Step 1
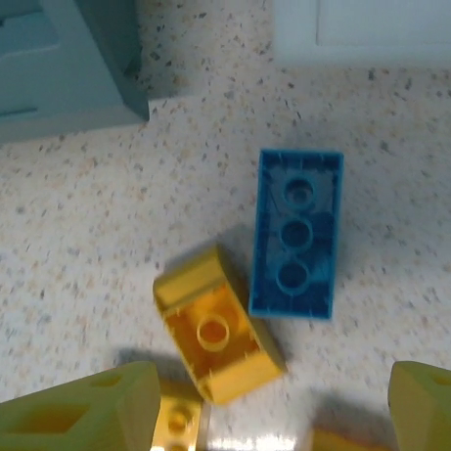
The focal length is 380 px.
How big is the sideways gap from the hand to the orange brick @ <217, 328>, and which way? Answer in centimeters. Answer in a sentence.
It comes to 2.1 centimetres left.
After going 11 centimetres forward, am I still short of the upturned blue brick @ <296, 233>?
No
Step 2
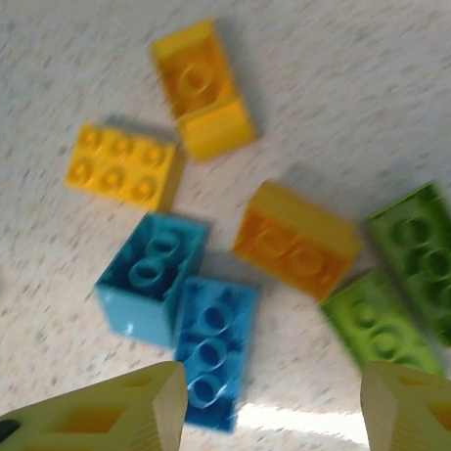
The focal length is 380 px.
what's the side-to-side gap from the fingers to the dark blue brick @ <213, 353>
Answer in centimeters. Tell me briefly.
Something like 2.6 centimetres left.
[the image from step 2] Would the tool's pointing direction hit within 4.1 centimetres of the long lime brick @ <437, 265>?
No
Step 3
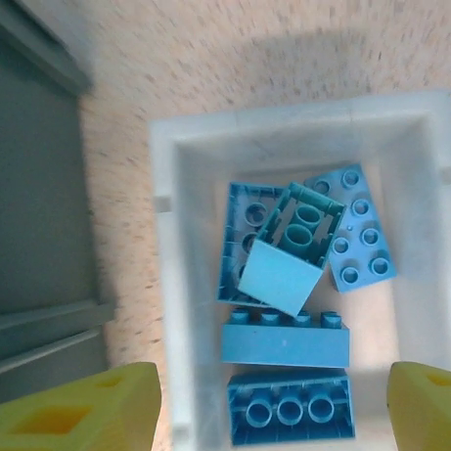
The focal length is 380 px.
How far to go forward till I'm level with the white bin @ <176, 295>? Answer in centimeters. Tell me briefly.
5.6 centimetres forward.
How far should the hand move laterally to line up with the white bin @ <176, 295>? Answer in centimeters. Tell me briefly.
Estimate: 3.7 centimetres left.
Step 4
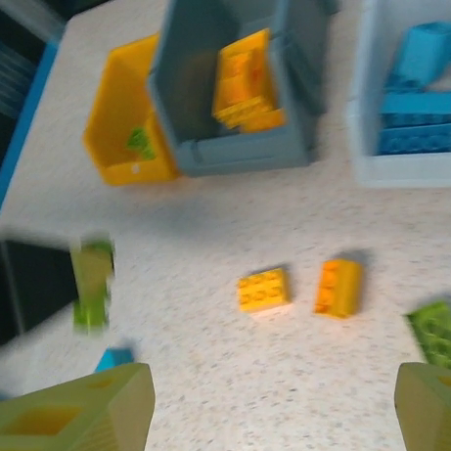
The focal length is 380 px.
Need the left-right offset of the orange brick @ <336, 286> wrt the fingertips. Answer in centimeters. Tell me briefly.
About 5.5 centimetres right.
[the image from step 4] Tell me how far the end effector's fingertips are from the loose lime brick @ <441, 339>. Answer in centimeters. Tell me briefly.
22.5 centimetres, roughly.
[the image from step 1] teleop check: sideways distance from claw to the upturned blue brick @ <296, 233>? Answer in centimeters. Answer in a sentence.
It comes to 0.9 centimetres right.
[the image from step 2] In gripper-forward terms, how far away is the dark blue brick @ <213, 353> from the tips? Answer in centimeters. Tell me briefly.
6.0 centimetres forward.
